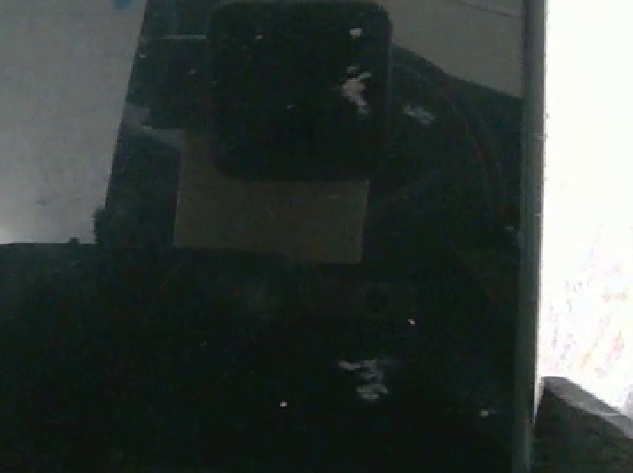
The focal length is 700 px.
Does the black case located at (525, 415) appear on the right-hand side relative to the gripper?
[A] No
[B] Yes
B

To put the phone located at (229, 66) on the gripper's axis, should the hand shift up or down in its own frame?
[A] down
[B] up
B

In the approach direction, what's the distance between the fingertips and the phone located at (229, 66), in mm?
8 millimetres

